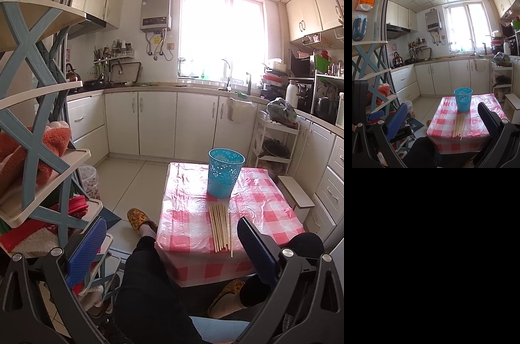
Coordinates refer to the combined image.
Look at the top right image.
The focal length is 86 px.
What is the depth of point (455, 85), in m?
1.624
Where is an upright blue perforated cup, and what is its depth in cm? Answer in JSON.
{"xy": [463, 99], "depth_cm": 56.3}
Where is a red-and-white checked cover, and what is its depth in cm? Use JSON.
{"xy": [477, 126], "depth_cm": 43.4}
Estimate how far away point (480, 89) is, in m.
1.492
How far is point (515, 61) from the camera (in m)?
0.916
